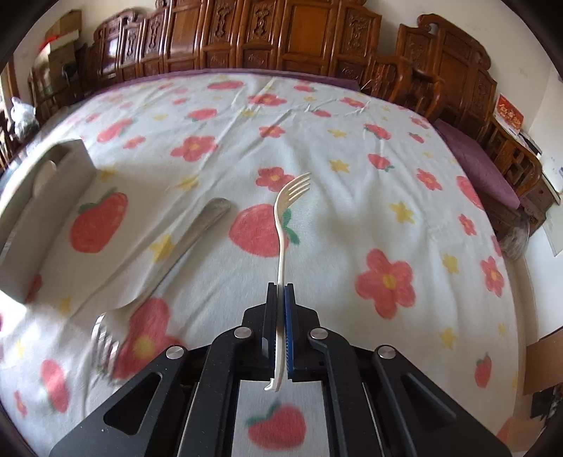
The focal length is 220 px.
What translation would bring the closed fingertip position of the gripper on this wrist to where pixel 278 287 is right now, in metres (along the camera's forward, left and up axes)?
(-0.010, 0.002, 0.009)

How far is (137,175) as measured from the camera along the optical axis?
19.5 centimetres

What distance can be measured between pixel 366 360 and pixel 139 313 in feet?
0.46

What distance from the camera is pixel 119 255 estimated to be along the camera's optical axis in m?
0.14

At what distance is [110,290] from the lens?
0.409ft

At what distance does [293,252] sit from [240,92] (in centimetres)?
34.9

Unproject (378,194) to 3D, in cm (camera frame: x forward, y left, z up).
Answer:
(20.4, -10.1, 4.4)

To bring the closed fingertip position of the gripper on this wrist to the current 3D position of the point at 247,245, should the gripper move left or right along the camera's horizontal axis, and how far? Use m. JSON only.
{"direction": "left", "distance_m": 0.025}

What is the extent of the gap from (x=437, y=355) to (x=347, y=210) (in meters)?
0.15

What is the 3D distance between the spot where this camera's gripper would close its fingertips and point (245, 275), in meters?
0.03

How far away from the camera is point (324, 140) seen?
9.94 inches

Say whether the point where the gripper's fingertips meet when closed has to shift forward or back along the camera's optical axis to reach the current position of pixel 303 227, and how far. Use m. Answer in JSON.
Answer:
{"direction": "forward", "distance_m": 0.042}

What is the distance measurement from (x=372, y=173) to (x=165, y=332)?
24.6 centimetres

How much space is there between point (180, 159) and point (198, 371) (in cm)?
21.6

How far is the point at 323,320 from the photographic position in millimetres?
131

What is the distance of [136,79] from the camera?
90.0 centimetres

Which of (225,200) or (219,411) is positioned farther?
(225,200)

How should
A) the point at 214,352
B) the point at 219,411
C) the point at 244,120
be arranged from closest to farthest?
1. the point at 219,411
2. the point at 214,352
3. the point at 244,120

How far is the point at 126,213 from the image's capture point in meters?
0.17

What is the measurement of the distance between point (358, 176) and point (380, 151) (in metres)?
0.09

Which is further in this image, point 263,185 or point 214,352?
point 263,185

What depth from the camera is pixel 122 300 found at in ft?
0.40

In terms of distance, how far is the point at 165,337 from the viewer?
114 millimetres

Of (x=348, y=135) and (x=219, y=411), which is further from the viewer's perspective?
(x=348, y=135)

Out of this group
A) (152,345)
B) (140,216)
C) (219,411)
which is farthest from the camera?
(140,216)

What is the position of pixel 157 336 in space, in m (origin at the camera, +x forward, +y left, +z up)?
(0.114, 0.080, -0.064)

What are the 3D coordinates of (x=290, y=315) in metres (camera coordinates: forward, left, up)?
(0.092, -0.004, -0.035)
